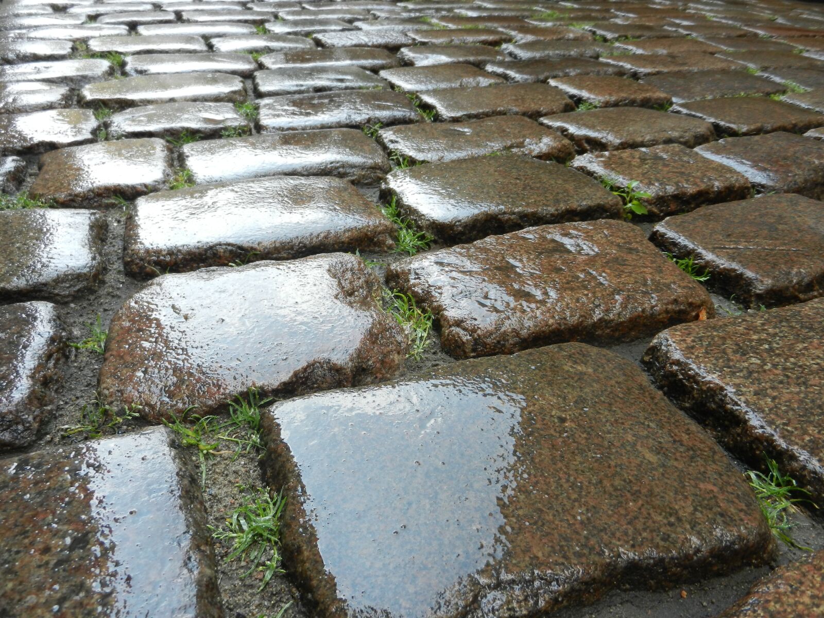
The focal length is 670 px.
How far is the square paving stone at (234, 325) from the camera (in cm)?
45.8
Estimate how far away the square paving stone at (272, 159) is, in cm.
68.0
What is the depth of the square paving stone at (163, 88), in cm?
85.1
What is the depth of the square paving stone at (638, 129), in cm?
78.0
